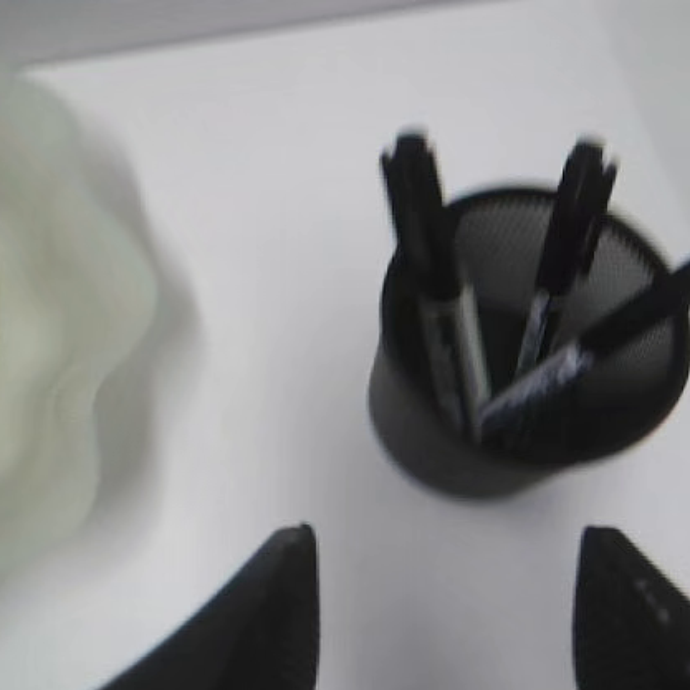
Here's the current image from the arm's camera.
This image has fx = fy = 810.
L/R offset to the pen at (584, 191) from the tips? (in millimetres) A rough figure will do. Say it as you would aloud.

Right: thirty-six millimetres

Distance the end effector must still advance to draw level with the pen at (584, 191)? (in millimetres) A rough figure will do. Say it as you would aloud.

One hundred five millimetres

